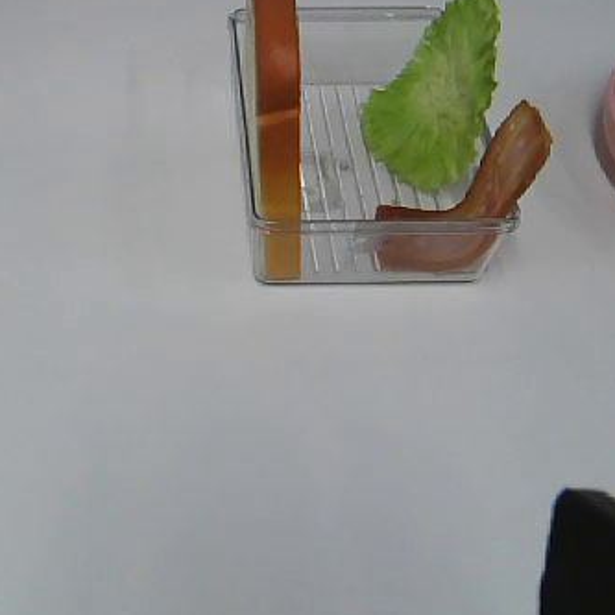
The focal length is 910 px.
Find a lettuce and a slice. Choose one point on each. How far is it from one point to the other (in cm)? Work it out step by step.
Lettuce: at (423, 120), depth ≈ 54.4 cm
Slice: at (276, 69), depth ≈ 40.6 cm
Difference across the image ≈ 10.1 cm
Depth difference = 54.4 - 40.6 = 13.8 cm
Straight-line distance = √(difference across the image² + depth difference²) = √(10.1² + 13.8²) = 17.1 cm
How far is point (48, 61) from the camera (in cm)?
60.1
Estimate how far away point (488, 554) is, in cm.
38.6
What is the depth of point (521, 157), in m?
0.448
